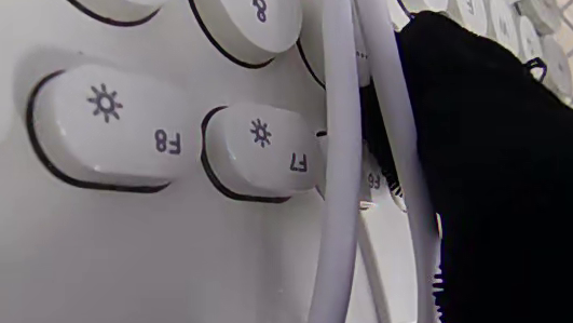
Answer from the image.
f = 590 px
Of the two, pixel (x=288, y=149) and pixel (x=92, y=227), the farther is pixel (x=288, y=149).
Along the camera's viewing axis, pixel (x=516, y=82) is 81 mm out.
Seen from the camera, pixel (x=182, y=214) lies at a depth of 75 mm.
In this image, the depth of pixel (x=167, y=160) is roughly 71 mm.
